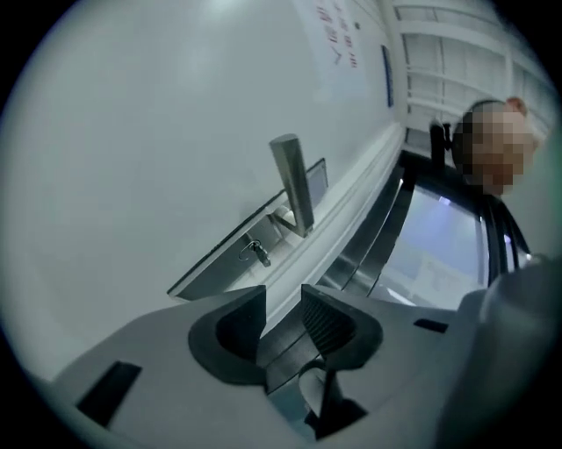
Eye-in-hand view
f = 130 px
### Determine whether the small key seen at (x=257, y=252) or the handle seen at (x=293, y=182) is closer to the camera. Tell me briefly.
Going with the handle.

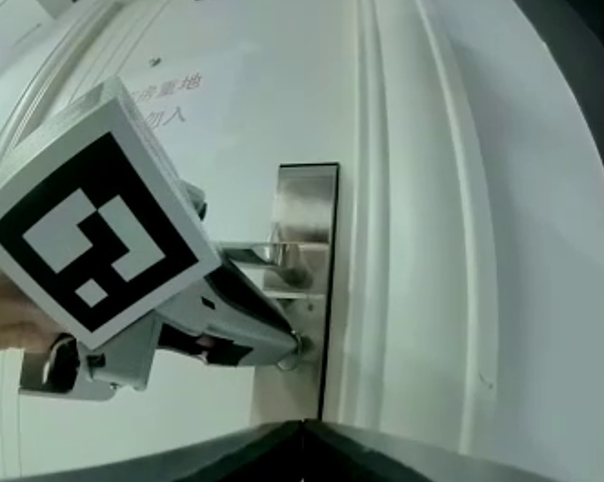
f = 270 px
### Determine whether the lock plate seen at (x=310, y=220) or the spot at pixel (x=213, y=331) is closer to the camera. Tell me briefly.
Going with the spot at pixel (x=213, y=331).

